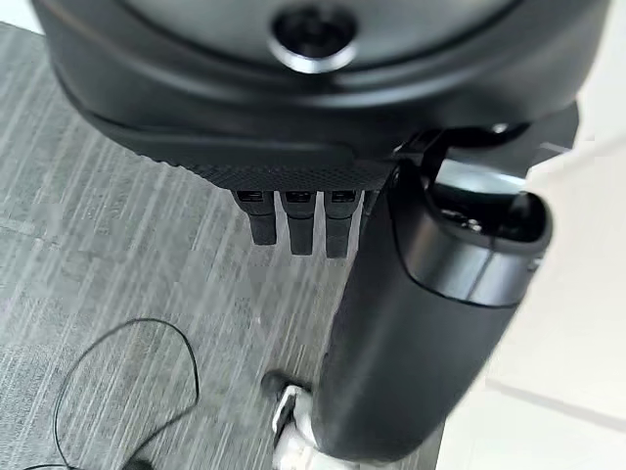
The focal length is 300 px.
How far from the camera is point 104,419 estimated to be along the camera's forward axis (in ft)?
1.90

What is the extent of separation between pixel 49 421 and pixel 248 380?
14.98 inches

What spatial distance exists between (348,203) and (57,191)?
0.73 meters

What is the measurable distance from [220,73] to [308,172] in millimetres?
51

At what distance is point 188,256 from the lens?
637mm

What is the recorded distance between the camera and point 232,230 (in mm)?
658

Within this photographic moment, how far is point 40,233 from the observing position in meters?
0.59

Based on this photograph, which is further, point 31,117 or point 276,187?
point 31,117

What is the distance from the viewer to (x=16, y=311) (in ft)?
1.87

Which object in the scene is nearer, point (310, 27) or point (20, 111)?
point (310, 27)

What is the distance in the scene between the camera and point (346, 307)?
70mm

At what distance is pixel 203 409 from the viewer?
1.999ft

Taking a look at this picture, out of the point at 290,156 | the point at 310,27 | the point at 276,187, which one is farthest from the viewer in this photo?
the point at 276,187

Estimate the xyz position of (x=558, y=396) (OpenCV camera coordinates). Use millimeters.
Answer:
(334, 215, 426)

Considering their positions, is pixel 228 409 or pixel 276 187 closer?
pixel 276 187

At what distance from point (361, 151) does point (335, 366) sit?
1.98 inches

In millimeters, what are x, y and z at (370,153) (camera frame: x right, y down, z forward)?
(9, -20, 62)

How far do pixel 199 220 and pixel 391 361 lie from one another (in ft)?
2.17

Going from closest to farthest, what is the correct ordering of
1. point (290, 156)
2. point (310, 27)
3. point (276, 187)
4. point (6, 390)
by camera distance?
point (310, 27) < point (290, 156) < point (276, 187) < point (6, 390)

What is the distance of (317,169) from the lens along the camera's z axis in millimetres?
90

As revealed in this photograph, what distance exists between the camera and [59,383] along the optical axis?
1.878 ft

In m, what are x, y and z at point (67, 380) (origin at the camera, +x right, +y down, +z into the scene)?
(-0.507, 0.261, 0.576)

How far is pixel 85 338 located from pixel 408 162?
0.75m
